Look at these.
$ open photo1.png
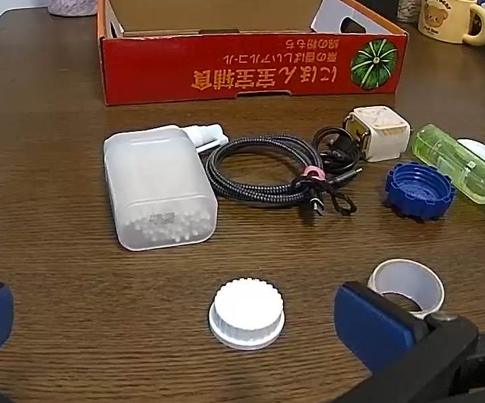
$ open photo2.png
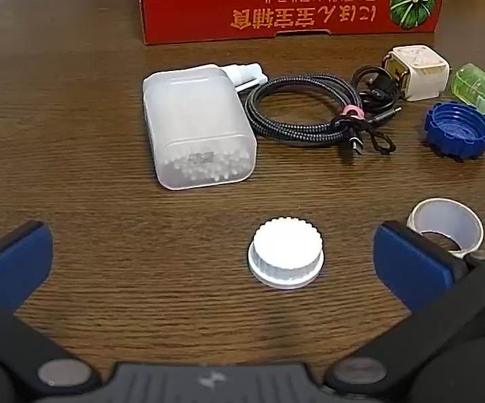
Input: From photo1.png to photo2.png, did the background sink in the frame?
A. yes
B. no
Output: B
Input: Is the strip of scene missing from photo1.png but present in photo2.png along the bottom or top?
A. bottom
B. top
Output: A
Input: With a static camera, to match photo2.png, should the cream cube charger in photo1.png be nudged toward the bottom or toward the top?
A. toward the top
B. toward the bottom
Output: A
